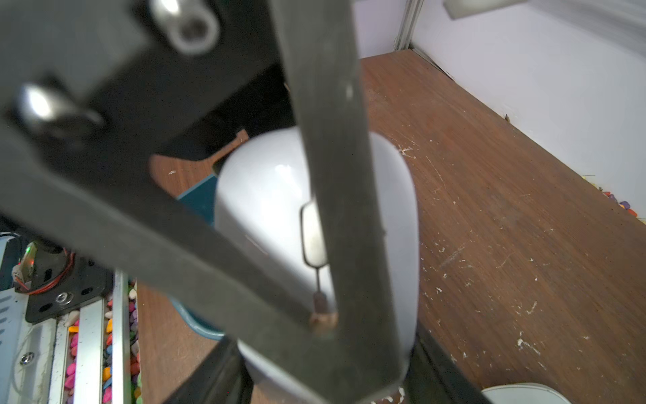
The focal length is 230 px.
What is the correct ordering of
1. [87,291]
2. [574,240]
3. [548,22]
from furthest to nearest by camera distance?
[548,22], [574,240], [87,291]

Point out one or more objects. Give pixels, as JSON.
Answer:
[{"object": "mouse", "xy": [262, 210]}]

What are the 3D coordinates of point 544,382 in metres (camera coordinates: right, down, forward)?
(0.235, 0.181, 0.239)

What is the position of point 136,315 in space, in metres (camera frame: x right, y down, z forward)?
(-0.212, 0.124, 0.258)

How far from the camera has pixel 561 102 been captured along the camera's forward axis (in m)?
0.419

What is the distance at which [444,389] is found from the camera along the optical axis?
5.9cm

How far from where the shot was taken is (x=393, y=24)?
59.0cm

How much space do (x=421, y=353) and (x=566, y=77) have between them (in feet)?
1.916

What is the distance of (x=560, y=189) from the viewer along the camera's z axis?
0.395 m

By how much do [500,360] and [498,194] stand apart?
239 millimetres

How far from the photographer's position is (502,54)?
1.593ft

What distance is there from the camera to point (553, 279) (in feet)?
0.995

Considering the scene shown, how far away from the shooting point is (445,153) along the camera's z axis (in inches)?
16.70

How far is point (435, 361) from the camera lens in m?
0.067

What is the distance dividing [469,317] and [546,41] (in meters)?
0.494

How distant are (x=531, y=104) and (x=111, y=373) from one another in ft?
2.482

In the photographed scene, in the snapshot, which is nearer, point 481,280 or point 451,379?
point 451,379

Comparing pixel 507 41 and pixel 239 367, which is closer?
pixel 239 367
